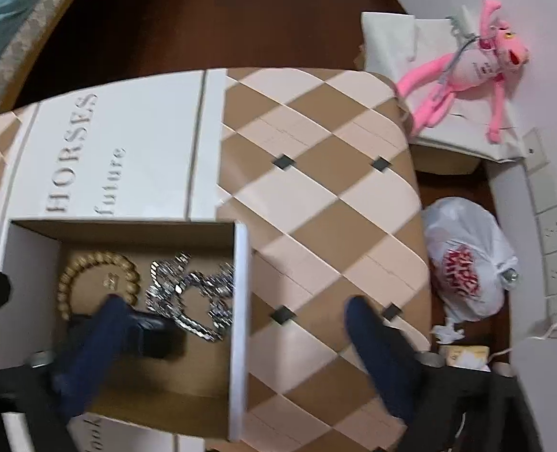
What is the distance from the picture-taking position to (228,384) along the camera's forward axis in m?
0.193

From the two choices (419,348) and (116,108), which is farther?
(116,108)

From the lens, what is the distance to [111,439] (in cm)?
17.2

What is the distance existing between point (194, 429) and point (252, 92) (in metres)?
0.273

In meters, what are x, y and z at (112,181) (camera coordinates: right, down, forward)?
(-0.148, -0.040, 0.233)

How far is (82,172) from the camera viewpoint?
235 mm

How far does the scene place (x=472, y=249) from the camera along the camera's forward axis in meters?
0.516

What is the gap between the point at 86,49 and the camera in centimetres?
86.5

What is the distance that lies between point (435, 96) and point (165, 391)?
71.9cm

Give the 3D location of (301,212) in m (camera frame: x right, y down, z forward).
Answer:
(0.018, -0.011, 0.229)

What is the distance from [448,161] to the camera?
1.975 ft

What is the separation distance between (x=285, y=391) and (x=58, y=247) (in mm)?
226

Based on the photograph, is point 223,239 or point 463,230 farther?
point 463,230

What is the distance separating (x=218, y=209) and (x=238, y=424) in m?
0.157

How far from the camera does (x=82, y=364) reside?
6.4 centimetres

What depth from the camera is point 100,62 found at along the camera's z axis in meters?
0.842

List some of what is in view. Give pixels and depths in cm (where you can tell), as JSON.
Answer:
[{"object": "beaded bracelet", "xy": [93, 262]}, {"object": "silver chain", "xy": [189, 288]}, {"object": "pink plush toy", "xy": [472, 74]}, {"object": "white plastic bag", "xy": [472, 259], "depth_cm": 49.5}, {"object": "open cardboard box", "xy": [32, 274], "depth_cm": 17.1}]

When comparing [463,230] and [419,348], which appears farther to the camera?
[463,230]
